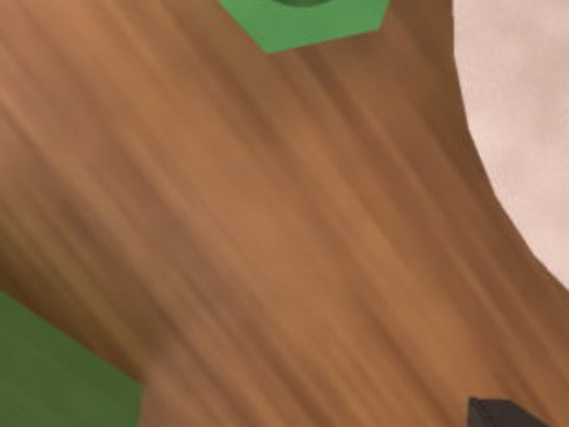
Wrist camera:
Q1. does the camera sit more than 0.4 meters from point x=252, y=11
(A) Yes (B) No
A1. B

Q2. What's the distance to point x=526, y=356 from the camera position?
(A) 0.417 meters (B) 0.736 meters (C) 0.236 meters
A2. C

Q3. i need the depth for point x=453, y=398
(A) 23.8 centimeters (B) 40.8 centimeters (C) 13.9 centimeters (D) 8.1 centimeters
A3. A

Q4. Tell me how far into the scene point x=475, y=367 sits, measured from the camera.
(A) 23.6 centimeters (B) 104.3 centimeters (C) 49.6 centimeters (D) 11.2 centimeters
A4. A

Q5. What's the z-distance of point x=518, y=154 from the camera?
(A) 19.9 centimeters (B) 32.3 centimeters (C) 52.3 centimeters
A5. A

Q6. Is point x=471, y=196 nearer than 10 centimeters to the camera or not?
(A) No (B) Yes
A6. A

